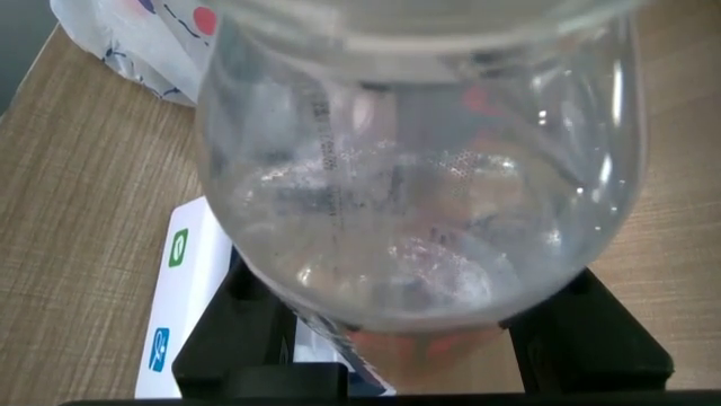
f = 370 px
What distance separates the surface at (683, 240) from the camera? Use a full sentence. The distance from the camera to the surface at (683, 240) is 0.348 m.
Give the depth of the surface at (95, 358) relative to the camera. Use a full sentence. The surface at (95, 358) has a depth from the camera of 0.168 m.
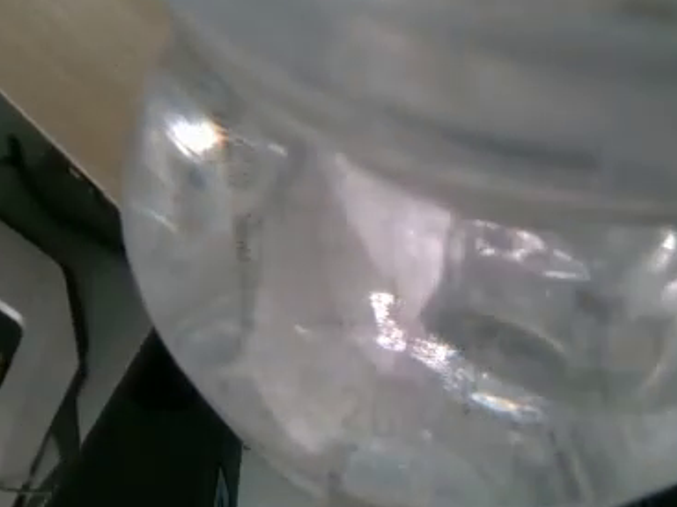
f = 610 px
What distance separates the surface at (67, 24) from the camera? Use a full sentence. The distance from the camera to the surface at (67, 24) is 0.422 m.
Give the depth of the surface at (41, 11) relative to the camera. Use a full sentence. The surface at (41, 11) has a depth from the camera of 0.418 m.
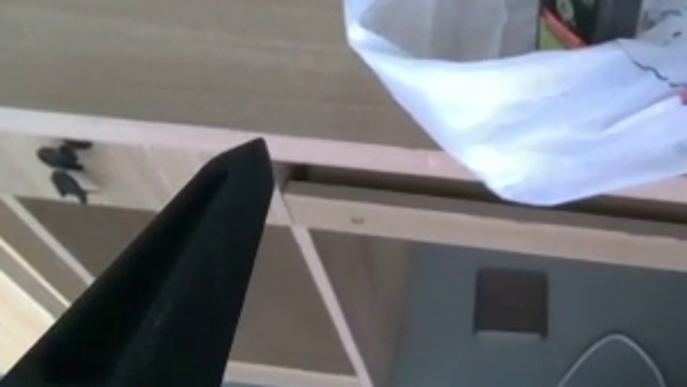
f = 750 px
What distance separates the surface at (321, 49) from the camera? Use a full sentence. The distance from the camera to the surface at (321, 49) is 0.553 m.
Give the depth of the surface at (678, 49) relative to the camera. Use a full sentence. The surface at (678, 49) has a depth from the camera of 0.428 m.
